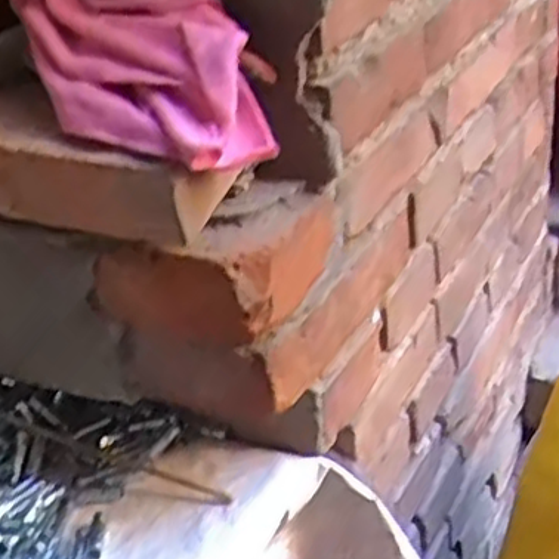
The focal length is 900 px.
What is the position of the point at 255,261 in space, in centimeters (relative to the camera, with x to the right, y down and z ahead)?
(-1.4, -1.1, 52.2)

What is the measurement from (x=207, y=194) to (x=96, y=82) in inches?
3.46

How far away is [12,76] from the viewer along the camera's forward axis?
22.42 inches

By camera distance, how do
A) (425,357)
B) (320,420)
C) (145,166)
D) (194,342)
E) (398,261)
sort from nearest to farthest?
1. (145,166)
2. (194,342)
3. (320,420)
4. (398,261)
5. (425,357)

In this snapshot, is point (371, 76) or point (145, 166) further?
point (371, 76)

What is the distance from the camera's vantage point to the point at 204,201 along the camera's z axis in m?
0.54

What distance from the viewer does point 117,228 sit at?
1.750 feet

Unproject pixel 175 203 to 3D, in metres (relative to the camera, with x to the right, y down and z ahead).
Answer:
(-0.058, -0.042, 0.506)

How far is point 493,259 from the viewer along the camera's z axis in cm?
97.4

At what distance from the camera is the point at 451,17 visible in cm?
71.4

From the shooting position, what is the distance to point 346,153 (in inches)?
23.61

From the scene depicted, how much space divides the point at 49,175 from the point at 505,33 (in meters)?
0.50

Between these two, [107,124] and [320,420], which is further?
[320,420]

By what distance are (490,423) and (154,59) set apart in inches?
28.08

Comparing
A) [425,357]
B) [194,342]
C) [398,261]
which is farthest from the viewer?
[425,357]

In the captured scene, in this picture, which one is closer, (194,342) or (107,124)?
(107,124)

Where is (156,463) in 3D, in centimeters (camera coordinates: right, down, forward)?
(-8.8, 13.1, 64.0)

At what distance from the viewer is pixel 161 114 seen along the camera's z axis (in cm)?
50.3

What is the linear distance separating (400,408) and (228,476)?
0.22 metres

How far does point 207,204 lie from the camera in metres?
0.54

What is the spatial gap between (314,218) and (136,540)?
0.24 metres

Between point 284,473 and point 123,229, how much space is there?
0.688 feet

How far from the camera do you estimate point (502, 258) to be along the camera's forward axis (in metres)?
1.01
